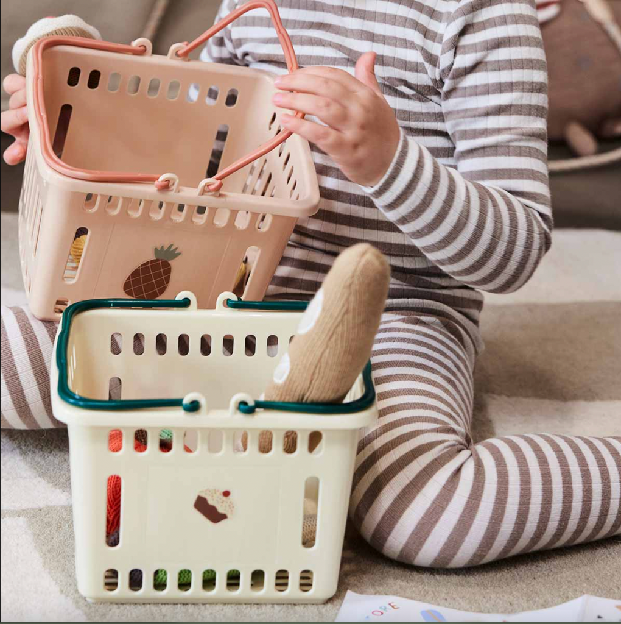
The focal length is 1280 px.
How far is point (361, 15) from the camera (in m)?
0.957
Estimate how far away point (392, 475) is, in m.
0.840
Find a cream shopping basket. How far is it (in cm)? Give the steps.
Position in the image: (201, 454)
Edges: (94, 300), (303, 601)
Size in pixels = √((303 - 94)² + (601 - 300)²) = 366 px
Real size ≈ 21.5 cm
Distance = focal length × real size / size in pixels = 1280 × 21.5 / 366 = 75.2 cm
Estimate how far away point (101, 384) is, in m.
0.827
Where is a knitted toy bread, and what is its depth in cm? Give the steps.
Position in the image: (335, 331)
Edges: (298, 400), (377, 251)
Size in pixels = √((377 - 298)² + (400 - 251)²) = 169 px
Real size ≈ 9.5 cm
Distance = focal length × real size / size in pixels = 1280 × 9.5 / 169 = 72.0 cm
